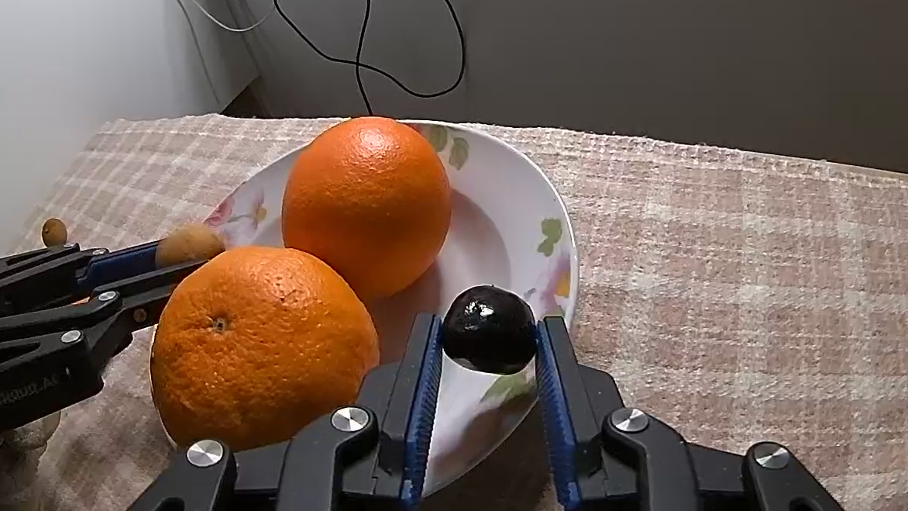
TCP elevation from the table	42mm
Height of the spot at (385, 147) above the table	65mm
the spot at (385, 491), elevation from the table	84mm
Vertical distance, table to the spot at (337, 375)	57mm
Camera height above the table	159mm
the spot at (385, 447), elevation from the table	82mm
